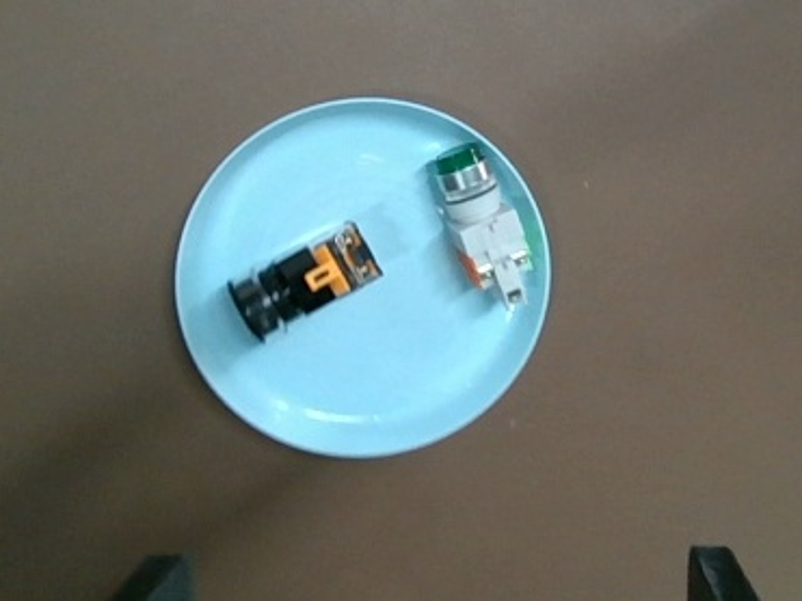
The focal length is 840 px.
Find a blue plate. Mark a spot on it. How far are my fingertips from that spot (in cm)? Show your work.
Where the fingertips would meet: pixel (447, 567), depth ≈ 16.4 cm
Blue plate: pixel (394, 366), depth ≈ 44.7 cm
Forward = object depth − fingertip depth = 44.7 − 16.4 = 28.3 cm
Right of the fingertips ≈ -4.6 cm
Down from the fingertips ≈ -0.1 cm
Total distance = √(forward² + right² + down²) = √(28.3² + (-4.6)² + (-0.1)²) = 28.7 cm
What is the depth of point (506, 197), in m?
0.435
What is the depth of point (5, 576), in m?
0.423
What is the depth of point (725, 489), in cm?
51.8
